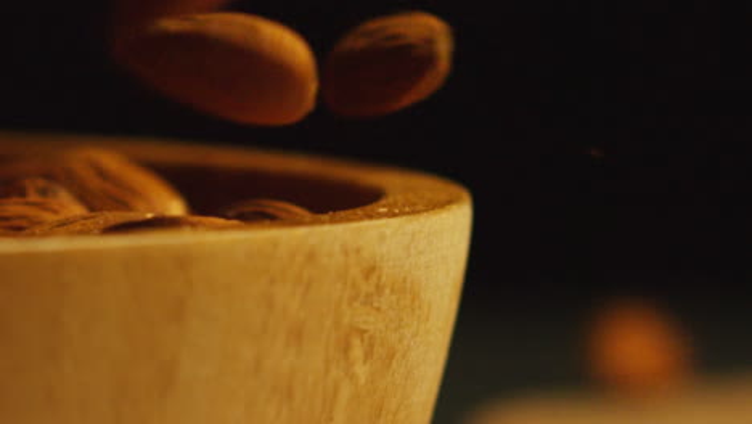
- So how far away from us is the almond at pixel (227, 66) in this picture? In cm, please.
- 17.4 cm from the camera.
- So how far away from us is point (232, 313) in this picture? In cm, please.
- 14.2 cm from the camera.
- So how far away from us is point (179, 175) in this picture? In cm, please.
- 22.1 cm from the camera.
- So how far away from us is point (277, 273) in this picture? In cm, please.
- 14.4 cm from the camera.
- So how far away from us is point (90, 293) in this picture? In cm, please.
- 13.6 cm from the camera.
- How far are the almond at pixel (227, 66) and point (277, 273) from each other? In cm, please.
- Roughly 3.8 cm in a straight line.
